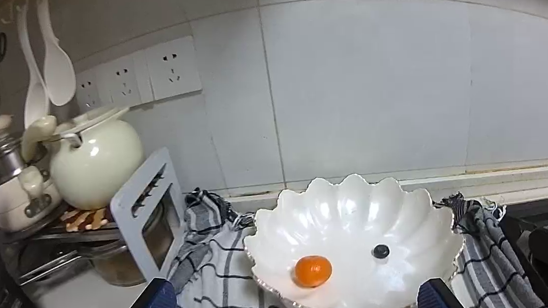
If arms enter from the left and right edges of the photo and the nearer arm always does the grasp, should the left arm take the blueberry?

no

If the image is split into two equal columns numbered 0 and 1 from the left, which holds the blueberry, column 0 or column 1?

column 1

